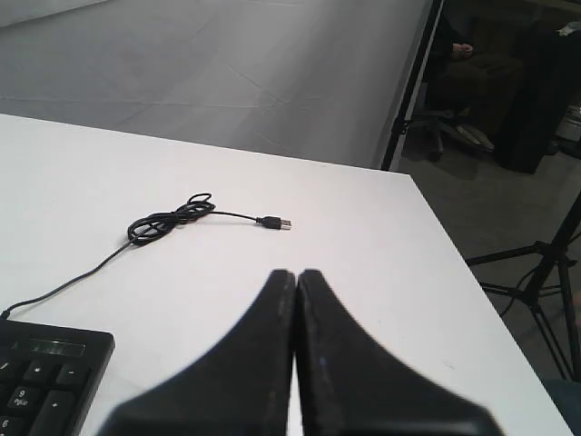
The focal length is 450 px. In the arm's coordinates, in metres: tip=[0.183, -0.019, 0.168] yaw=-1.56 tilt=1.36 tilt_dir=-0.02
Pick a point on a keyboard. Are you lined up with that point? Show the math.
Keyboard: pixel (45, 381)
Going straight down, the gripper lands: below the picture
Gap right in the picture ~ -0.109 m
Gap up in the picture ~ 0.073 m
Picture right, in the arm's axes = (cos(yaw), sin(yaw)) = (cos(-1.56), sin(-1.56)) = (0.011, -1.000)
Picture up, in the arm's axes = (-sin(yaw), cos(yaw)) = (1.000, 0.011)
Move = gap right * picture right + gap up * picture up = -0.109 * (0.011, -1.000) + 0.073 * (1.000, 0.011) = (0.072, 0.110) m
Goal = tip + move = (0.183, -0.019) + (0.072, 0.110) = (0.255, 0.091) m
Length of the move = sqrt(0.072**2 + 0.110**2) = 0.131 m
Lined up (within 0.02 m)? 0.131 >= 0.02, so no
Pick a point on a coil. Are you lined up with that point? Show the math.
Coil: pixel (163, 221)
Going straight down, the gripper lands: below the picture
Gap right in the picture ~ -0.088 m
Gap up in the picture ~ 0.260 m
Picture right, in the arm's axes = (cos(yaw), sin(yaw)) = (cos(-1.56), sin(-1.56)) = (0.011, -1.000)
Picture up, in the arm's axes = (-sin(yaw), cos(yaw)) = (1.000, 0.011)
Move = gap right * picture right + gap up * picture up = -0.088 * (0.011, -1.000) + 0.260 * (1.000, 0.011) = (0.259, 0.091) m
Goal = tip + move = (0.183, -0.019) + (0.259, 0.091) = (0.442, 0.072) m
Length of the move = sqrt(0.259**2 + 0.091**2) = 0.275 m
Lined up (within 0.02 m)? 0.275 >= 0.02, so no
